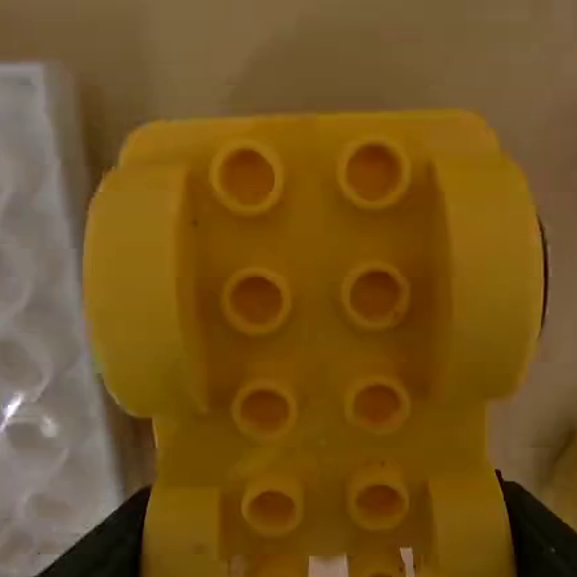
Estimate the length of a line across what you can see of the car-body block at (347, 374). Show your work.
True span ≈ 5.3 cm
Edges: (101, 374), (524, 374)
Apparent span = 524 − 101 = 423 px
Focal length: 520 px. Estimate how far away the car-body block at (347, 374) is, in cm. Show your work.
Depth = focal length × true span / apparent span = 520 × 5.3 / 423 = 6.5 cm
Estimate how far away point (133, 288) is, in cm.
6.0
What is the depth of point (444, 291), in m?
0.06
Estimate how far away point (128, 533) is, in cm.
7.0
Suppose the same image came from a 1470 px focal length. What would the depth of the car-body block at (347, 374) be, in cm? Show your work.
Depth = focal length × true span / apparent span = 1470 × 5.3 / 423 = 18.4 cm
